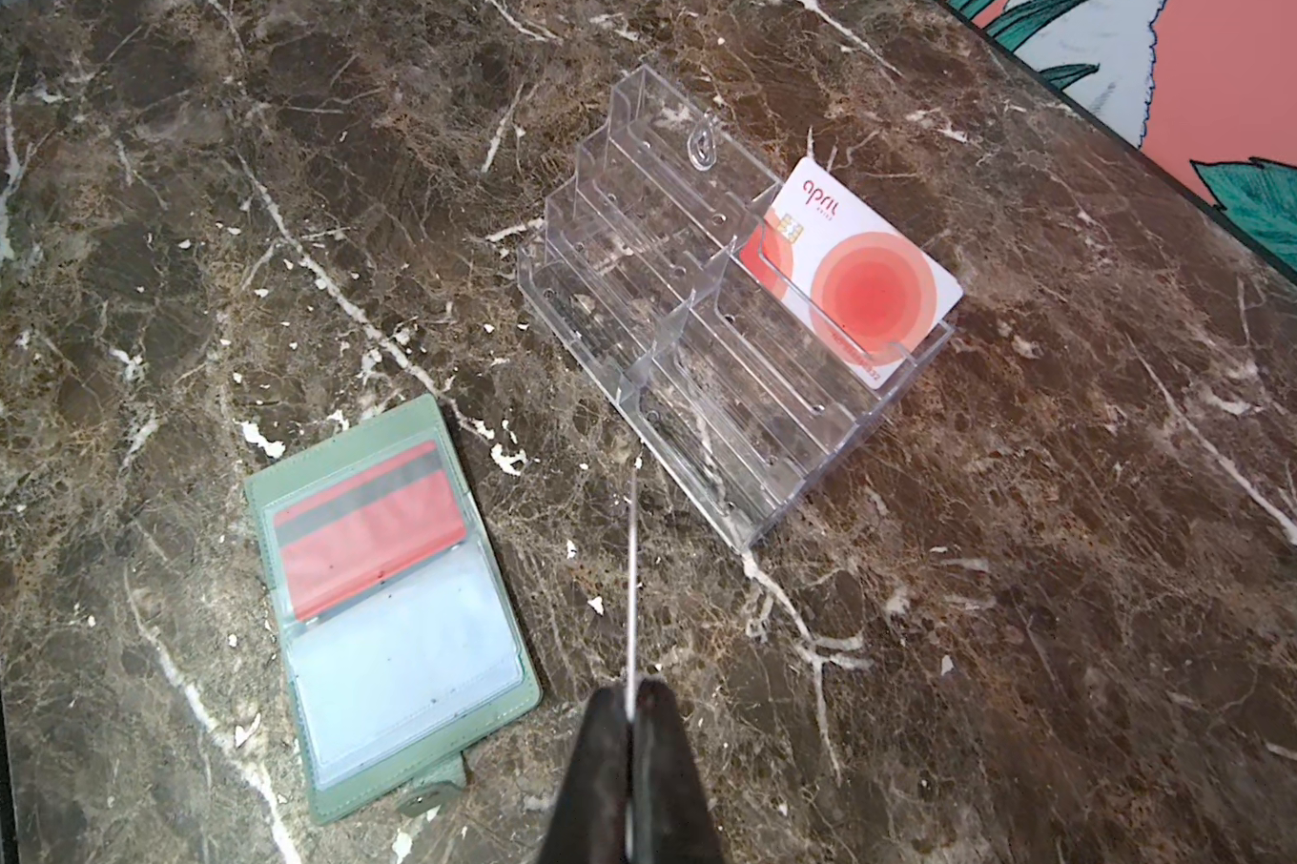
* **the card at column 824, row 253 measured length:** 3.4 in.
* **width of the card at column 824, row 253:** 2.1 in.
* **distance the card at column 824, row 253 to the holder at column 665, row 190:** 3.6 in.
